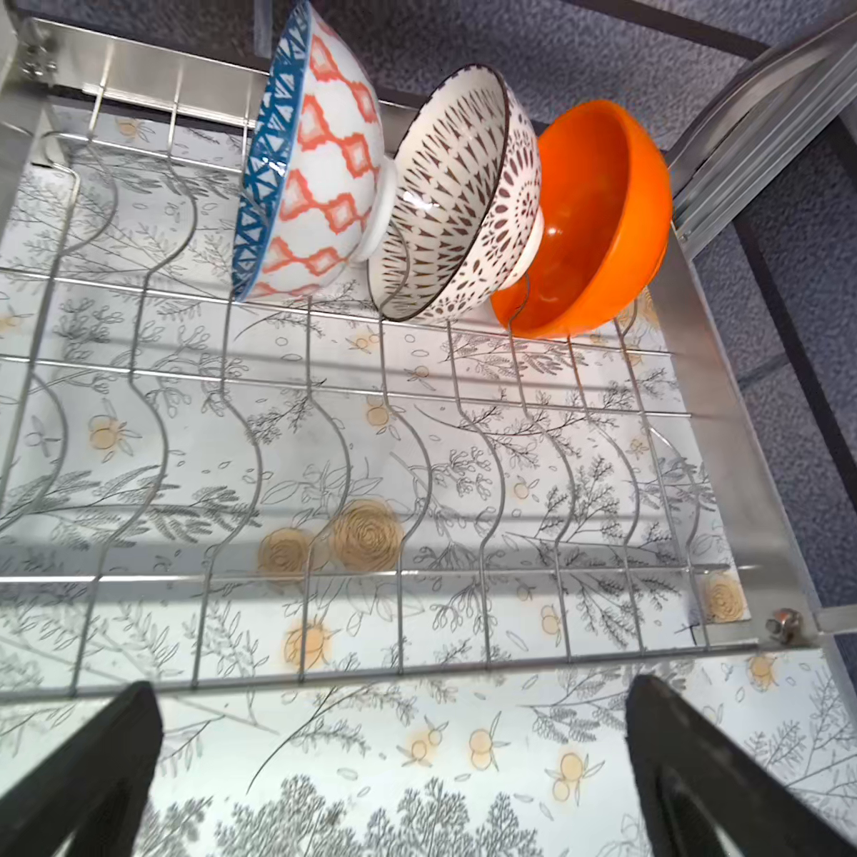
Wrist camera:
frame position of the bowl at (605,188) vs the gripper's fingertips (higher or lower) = higher
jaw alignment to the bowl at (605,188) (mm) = 111 right and 82 up
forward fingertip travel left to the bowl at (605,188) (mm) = 219
